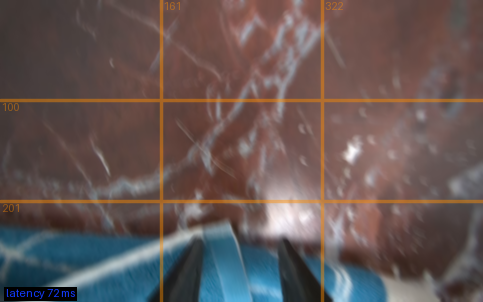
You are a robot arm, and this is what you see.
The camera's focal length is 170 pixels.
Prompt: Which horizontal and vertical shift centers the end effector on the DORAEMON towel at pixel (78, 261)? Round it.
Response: left: 0.09 metres; down: 0.00 metres

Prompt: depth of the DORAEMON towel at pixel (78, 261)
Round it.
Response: 0.09 metres

